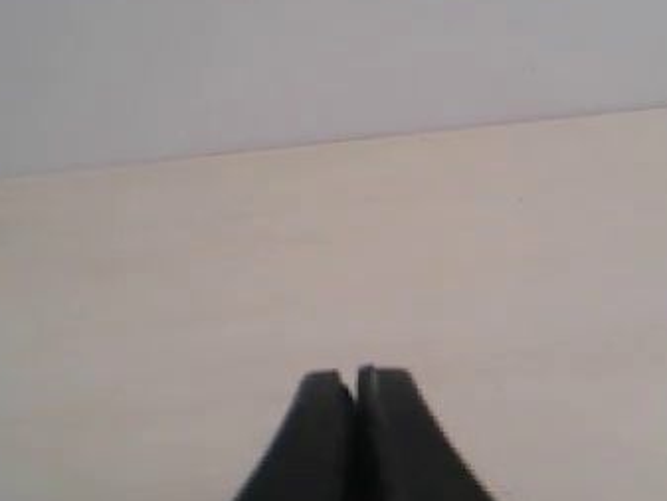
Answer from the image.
[request] Please determine how far apart the spot at pixel (662, 226) and the spot at pixel (604, 117) are. (in cm)
[reply] 16.9
[request] How far away from the viewer does the spot at pixel (604, 117) sit in cm?
[reply] 72.8
[request] Measure the spot at pixel (567, 36) to the spot at pixel (82, 482), straight line. (in cm)
[reply] 45.8
[request] What's the 3D distance the spot at pixel (84, 400) to the spot at pixel (34, 250) in cm?
[reply] 16.7
